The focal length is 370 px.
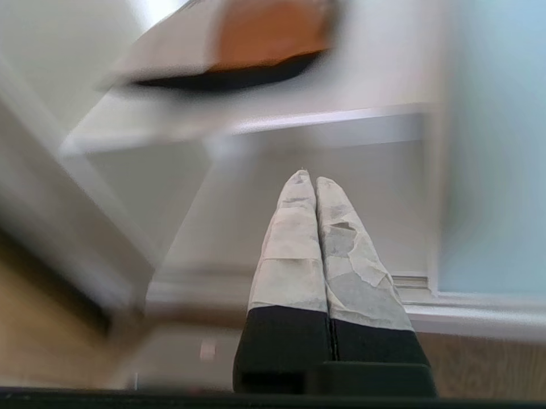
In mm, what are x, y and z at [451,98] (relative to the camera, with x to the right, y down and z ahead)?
(208, -123, 422)

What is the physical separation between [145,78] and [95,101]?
27.4cm

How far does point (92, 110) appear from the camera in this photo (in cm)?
80.3

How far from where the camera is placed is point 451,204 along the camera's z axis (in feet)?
1.783

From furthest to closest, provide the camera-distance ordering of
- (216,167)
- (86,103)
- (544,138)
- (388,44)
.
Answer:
(216,167) > (86,103) > (388,44) > (544,138)

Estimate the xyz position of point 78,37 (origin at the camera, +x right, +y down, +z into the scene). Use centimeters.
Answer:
(-41.3, -35.4, 78.1)

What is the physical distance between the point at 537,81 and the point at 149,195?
2.761 feet

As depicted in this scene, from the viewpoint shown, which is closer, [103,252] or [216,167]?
[103,252]

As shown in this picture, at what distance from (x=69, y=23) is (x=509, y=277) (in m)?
0.987

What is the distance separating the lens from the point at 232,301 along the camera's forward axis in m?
0.855

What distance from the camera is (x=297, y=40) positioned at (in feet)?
1.755

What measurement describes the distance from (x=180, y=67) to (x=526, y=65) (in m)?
0.468

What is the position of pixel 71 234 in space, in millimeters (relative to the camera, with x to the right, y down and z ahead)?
(-421, 64, 769)

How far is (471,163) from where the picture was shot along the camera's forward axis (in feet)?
1.583

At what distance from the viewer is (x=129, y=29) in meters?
0.916

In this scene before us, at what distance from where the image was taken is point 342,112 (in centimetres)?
52.3

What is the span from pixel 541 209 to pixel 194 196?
88.8 centimetres

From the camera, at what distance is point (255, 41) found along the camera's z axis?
552mm

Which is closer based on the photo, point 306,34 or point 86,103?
point 306,34

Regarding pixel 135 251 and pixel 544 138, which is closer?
pixel 544 138

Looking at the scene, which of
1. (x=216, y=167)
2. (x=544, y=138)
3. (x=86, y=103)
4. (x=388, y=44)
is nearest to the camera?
(x=544, y=138)

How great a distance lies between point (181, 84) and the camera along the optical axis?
59.9 centimetres

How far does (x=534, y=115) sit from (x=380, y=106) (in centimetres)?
17.9
